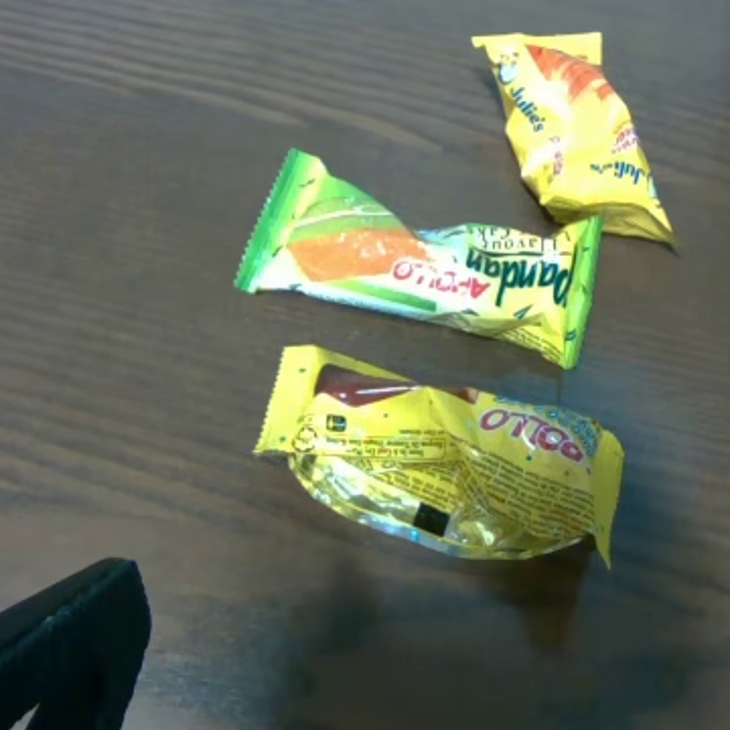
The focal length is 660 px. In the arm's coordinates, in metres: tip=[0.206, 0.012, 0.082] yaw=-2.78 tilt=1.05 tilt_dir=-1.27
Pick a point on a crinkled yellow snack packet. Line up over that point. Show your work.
Crinkled yellow snack packet: pixel (475, 473)
Where the gripper would land: (402, 690)
Offset right in the image ≈ 0.018 m
Offset up in the image ≈ 0.052 m
Image right, in the arm's axes = (cos(yaw), sin(yaw)) = (cos(-2.78), sin(-2.78)) = (-0.935, -0.354)
Image up, in the arm's axes = (-sin(yaw), cos(yaw)) = (0.354, -0.935)
Move = offset right × image right + offset up × image up = 0.018 × (-0.935, -0.354) + 0.052 × (0.354, -0.935) = (0.002, -0.055) m
New position = tip + move = (0.206, 0.012) + (0.002, -0.055) = (0.208, -0.043) m
Distance to move = √(0.002² + (-0.055)²) = 0.055 m
Lined up before moving (within 0.02 m)? 0.055 ≥ 0.02, so no
